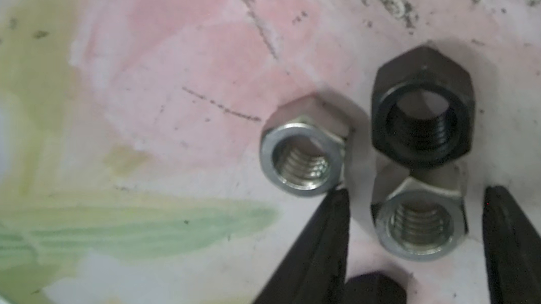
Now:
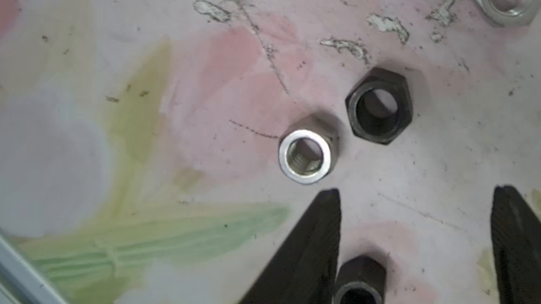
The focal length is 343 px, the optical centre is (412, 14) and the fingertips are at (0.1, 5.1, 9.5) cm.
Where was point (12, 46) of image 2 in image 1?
out of view
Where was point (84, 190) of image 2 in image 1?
out of view
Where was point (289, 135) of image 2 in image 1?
[278, 127]
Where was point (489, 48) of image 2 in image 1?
out of view
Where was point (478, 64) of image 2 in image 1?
out of view
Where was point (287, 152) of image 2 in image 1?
[276, 150]
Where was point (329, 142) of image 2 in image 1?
[339, 140]
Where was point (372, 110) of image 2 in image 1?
[409, 112]
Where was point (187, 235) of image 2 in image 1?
[133, 227]
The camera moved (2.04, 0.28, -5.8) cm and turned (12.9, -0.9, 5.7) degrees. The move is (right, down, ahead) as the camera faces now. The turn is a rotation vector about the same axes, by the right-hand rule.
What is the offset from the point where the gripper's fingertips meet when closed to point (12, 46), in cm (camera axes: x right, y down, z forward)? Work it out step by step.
In image 1: out of view, so can't triangulate
Depth ≈ 14.1 cm
Right of the camera = (x - centre x) · depth / focal length = (12 - 412) · 14.1 / 343 = -16.4 cm
Down from the camera = (y - centre y) · depth / focal length = (46 - 14) · 14.1 / 343 = 1.3 cm
From the fingertips = (right, down, depth) - fingertips = (-16.4, 1.3, 14.1) - (0.1, 5.1, 9.5) = (-16.5, -3.8, 4.6) cm
Between the fingers? no
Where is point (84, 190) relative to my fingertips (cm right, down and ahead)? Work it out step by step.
In image 1: out of view, so can't triangulate
Depth ≈ 14.7 cm
Right of the camera ≈ -14.2 cm
Down from the camera ≈ 7.1 cm
From the fingertips = (right, down, depth) - fingertips = (-14.2, 7.1, 14.7) - (0.1, 5.1, 9.5) = (-14.3, 2.0, 5.2) cm
Between the fingers? no
